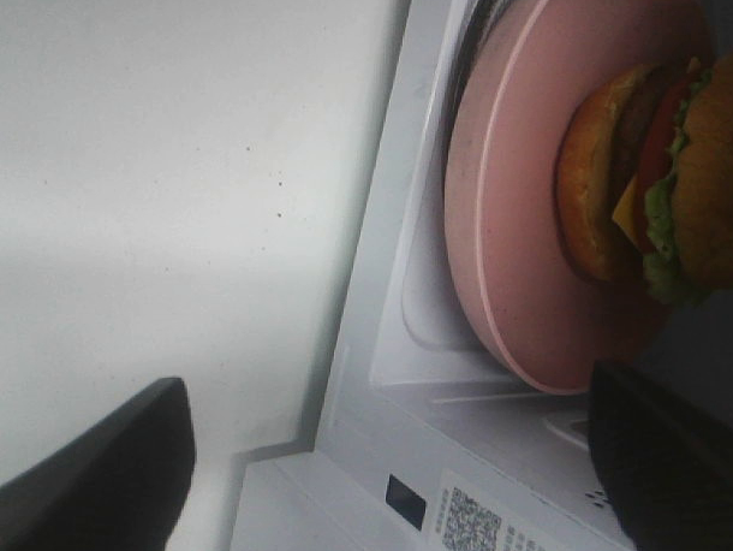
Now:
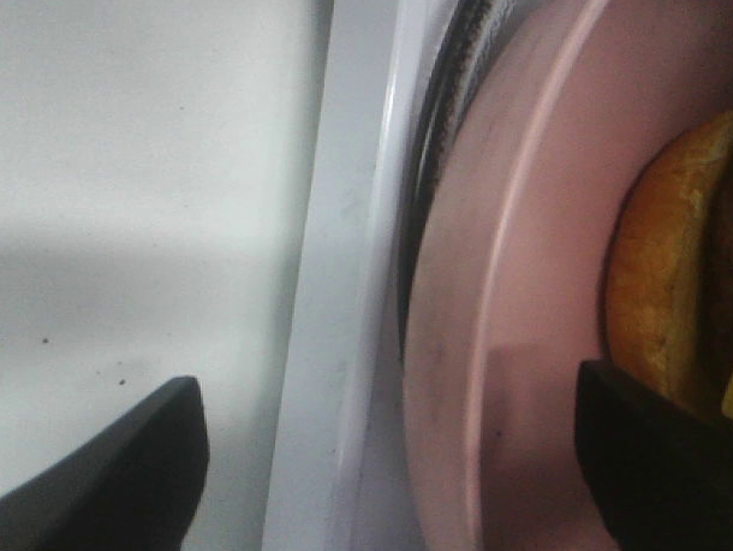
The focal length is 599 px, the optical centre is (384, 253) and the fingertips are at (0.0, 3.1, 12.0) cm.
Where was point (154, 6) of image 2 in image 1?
out of view
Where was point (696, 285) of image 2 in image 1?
[607, 159]
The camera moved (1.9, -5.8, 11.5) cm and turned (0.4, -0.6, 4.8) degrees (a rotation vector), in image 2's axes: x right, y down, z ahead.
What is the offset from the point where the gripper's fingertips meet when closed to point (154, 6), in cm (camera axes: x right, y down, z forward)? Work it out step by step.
Same point in image 1: out of view, so can't triangulate
Depth by eye ≈ 13.7 cm
Right of the camera = (x - centre x) * depth / focal length = (154 - 384) * 13.7 / 599 = -5.3 cm
Down from the camera = (y - centre y) * depth / focal length = (6 - 253) * 13.7 / 599 = -5.6 cm
From the fingertips = (right, down, depth) - fingertips = (-5.3, -5.6, 13.7) - (0.0, 3.1, 12.0) = (-5.3, -8.7, 1.7) cm
Between the fingers? no
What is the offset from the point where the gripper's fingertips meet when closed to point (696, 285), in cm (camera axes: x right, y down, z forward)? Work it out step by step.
Same point in image 1: (607, 159)
Lens distortion: small
Without the rotation = (607, 159) rotated by (-0.4, 0.6, -4.8) degrees = (605, 144)
Disparity in y = 144 - 285 = -141 px
Pixels from centre = 144 - 253 = -109 px
Depth = (focal length * move down - pixels from centre * move ahead) / disparity = (599 * (-5.8) - (-109) * 11.5) / (-141) = (-3474.2 - (-1253.5)) / (-141) = -2220.7 / (-141) = 15.7 cm
Right of the camera = (x - centre x) * depth / focal length = (696 - 384) * 15.7 / 599 = 8.2 cm
Down from the camera = (y - centre y) * depth / focal length = (285 - 253) * 15.7 / 599 = 0.8 cm
From the fingertips = (right, down, depth) - fingertips = (8.2, 0.8, 15.7) - (0.0, 3.1, 12.0) = (8.2, -2.3, 3.7) cm
Between the fingers? no
